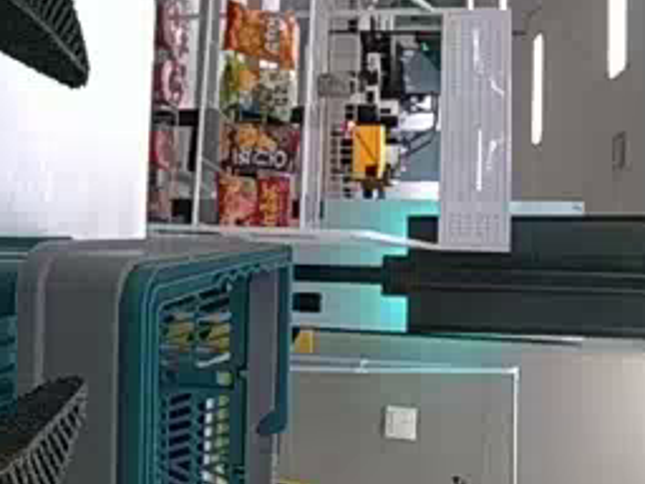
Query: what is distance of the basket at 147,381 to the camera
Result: 0.23 metres
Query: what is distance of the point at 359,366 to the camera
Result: 2.10 metres
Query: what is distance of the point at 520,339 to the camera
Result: 2.22 metres
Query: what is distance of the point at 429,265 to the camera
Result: 1.49 metres
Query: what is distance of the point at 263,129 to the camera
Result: 1.56 metres
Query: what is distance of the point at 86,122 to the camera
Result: 0.58 metres
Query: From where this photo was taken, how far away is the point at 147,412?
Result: 0.23 metres
